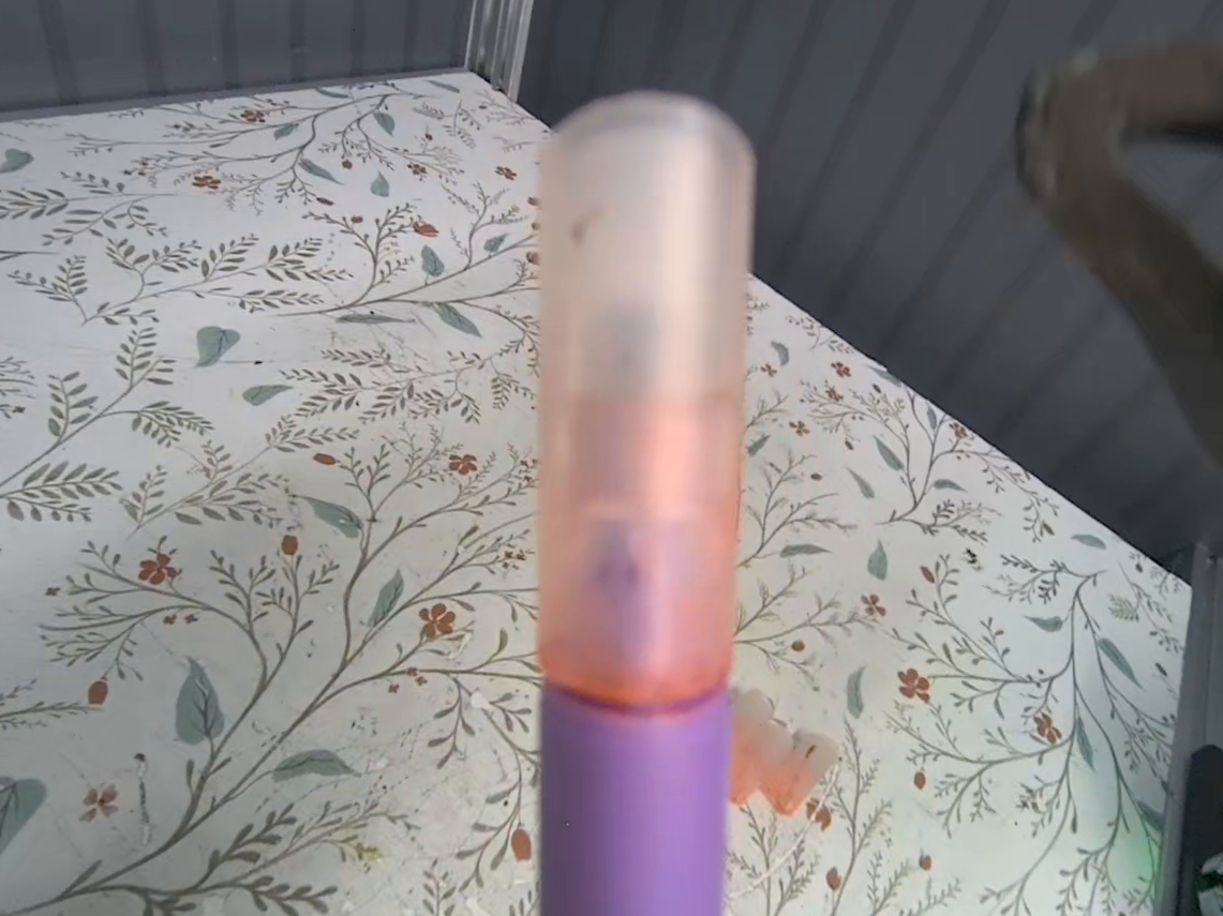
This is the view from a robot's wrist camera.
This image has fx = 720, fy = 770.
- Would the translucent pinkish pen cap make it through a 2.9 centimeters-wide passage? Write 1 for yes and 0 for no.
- 1
